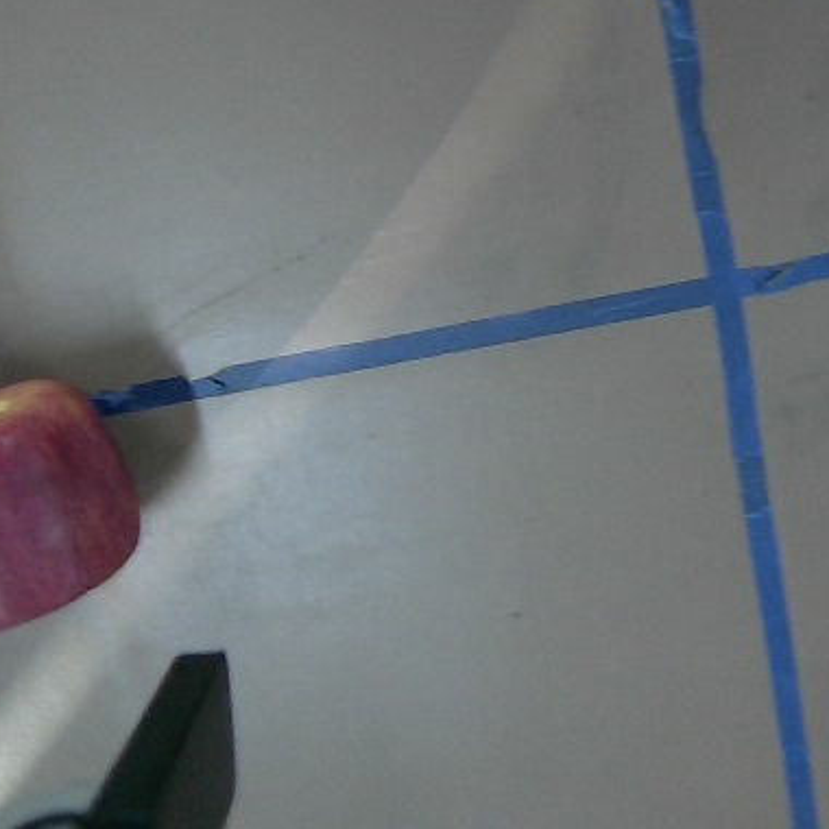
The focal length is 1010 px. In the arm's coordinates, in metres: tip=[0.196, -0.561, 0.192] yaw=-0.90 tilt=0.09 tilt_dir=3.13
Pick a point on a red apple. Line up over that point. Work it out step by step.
Red apple: at (9, 502)
Where the gripper would land: (524, 370)
Gap right in the picture ≈ -0.157 m
Gap up in the picture ≈ -0.025 m
Picture right, in the arm's axes = (cos(yaw), sin(yaw)) = (cos(-0.90), sin(-0.90)) = (0.622, -0.783)
Picture up, in the arm's axes = (-sin(yaw), cos(yaw)) = (0.783, 0.622)
Move = gap right × picture right + gap up × picture up = -0.157 × (0.622, -0.783) + (-0.025) × (0.783, 0.622) = (-0.117, 0.107) m
Target = tip + move = (0.196, -0.561) + (-0.117, 0.107) = (0.079, -0.454) m
Length of the move = √((-0.117)² + 0.107²) = 0.159 m
Lined up to begin with (within 0.02 m)? 0.159 ≥ 0.02, so no
